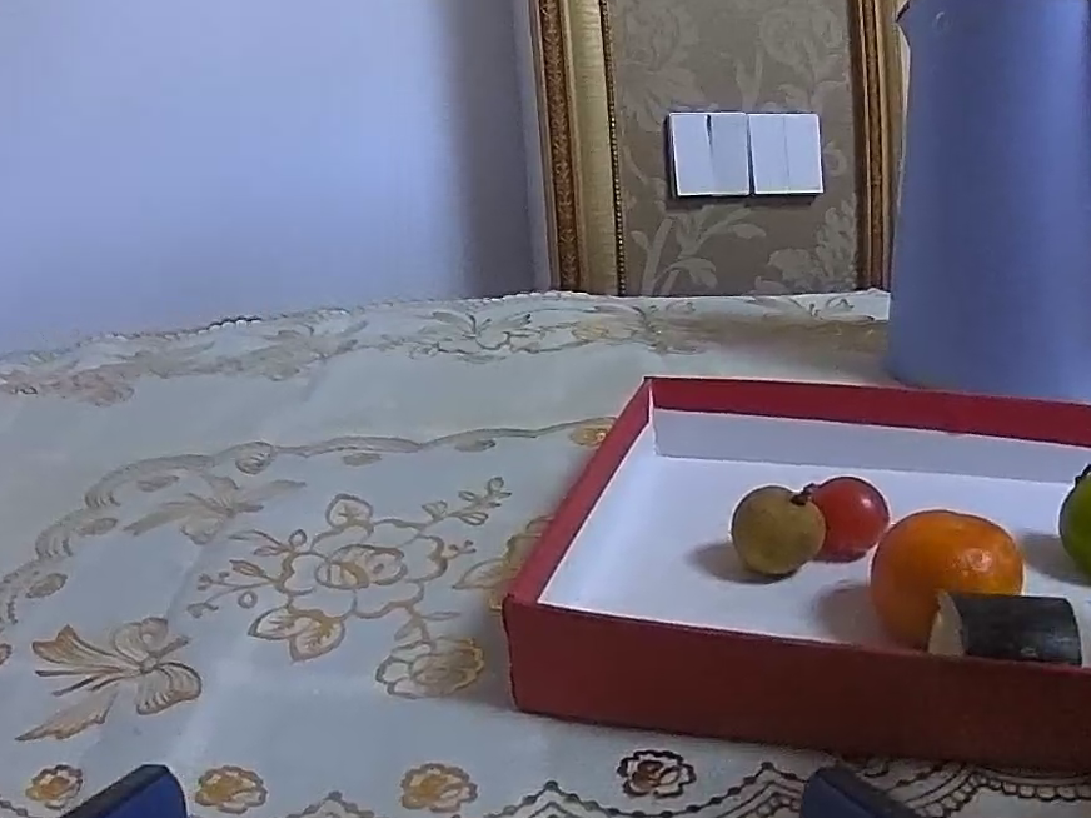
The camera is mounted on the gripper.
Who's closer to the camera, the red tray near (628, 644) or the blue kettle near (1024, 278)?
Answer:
red tray
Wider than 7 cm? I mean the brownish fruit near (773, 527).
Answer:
No.
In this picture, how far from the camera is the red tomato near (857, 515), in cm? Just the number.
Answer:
29.0
